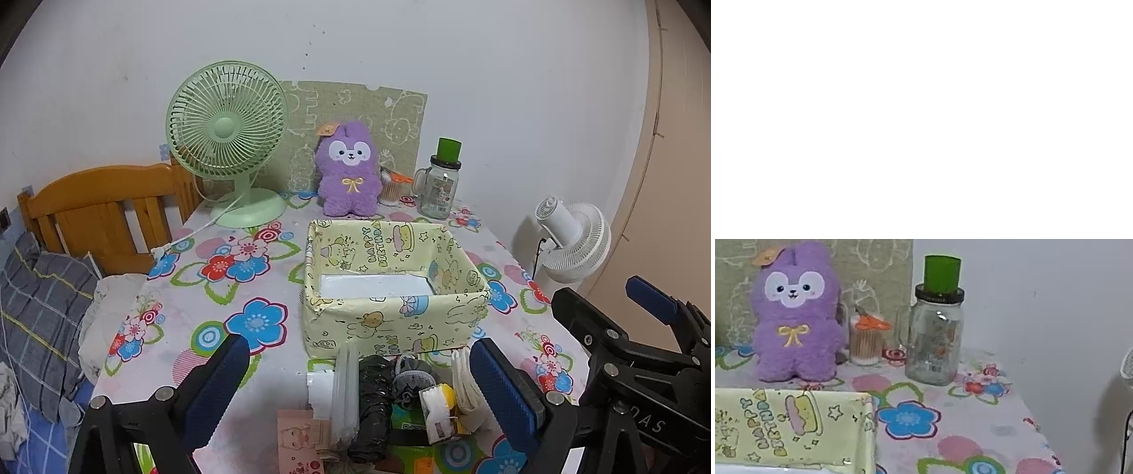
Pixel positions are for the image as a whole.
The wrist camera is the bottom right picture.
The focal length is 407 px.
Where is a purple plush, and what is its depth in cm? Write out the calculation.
Pixel: (796, 316)
Edges: (755, 315), (836, 311)
Span in the image = √((836 − 755)² + (315 − 311)²) = 81 px
Physical span ≈ 12.5 cm
Depth = focal length × physical span / span in the image = 407 × 12.5 / 81 = 62.8 cm
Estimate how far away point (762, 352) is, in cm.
58.8
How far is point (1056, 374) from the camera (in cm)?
75.7
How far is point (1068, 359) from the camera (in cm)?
74.1
